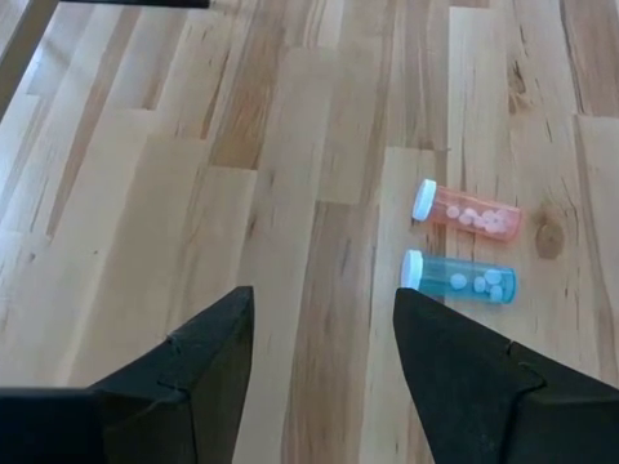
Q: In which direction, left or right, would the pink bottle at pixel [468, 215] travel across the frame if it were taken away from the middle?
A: right
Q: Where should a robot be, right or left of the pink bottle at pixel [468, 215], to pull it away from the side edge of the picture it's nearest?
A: left
